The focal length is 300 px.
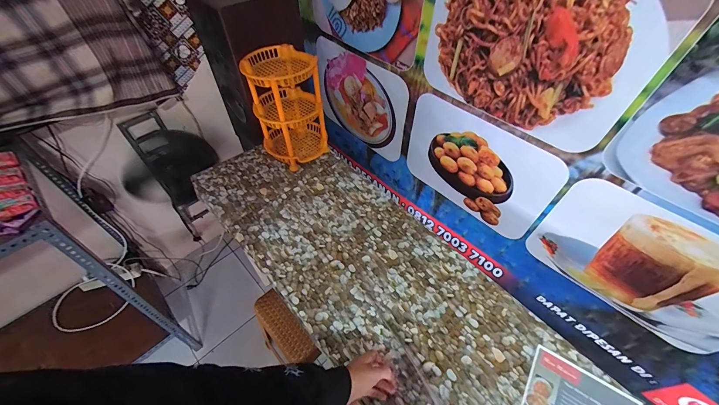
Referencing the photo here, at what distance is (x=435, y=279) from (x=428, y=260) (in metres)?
0.058

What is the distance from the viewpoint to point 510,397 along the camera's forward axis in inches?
26.11

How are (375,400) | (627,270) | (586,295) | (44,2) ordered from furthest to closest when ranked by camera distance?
1. (586,295)
2. (627,270)
3. (44,2)
4. (375,400)

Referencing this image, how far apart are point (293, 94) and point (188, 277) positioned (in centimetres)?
115.3

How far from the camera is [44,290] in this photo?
1218 mm

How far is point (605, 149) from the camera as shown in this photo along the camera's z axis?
2.550 feet

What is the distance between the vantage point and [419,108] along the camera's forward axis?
45.25 inches

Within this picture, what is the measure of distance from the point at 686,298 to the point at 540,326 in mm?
476

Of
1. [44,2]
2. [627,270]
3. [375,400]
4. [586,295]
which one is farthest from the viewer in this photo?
[586,295]

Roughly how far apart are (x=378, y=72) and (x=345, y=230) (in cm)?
68.1

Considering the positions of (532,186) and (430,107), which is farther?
(430,107)

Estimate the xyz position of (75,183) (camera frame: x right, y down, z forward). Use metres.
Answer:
(-1.056, -0.072, 1.123)

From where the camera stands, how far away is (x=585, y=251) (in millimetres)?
980

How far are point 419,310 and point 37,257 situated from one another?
142.4 cm

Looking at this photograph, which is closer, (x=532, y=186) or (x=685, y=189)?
(x=685, y=189)

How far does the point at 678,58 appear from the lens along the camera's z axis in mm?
599

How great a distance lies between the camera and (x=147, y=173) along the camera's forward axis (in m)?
1.292

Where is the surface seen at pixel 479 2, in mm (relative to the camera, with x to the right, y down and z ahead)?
(320, -529, 802)

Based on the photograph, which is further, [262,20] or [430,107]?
[430,107]

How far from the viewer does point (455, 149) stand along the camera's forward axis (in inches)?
44.50

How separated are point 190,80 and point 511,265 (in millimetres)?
1532

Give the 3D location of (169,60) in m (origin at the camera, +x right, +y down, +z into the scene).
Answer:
(-0.727, -0.542, 1.154)

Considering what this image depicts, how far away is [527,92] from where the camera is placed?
835 mm
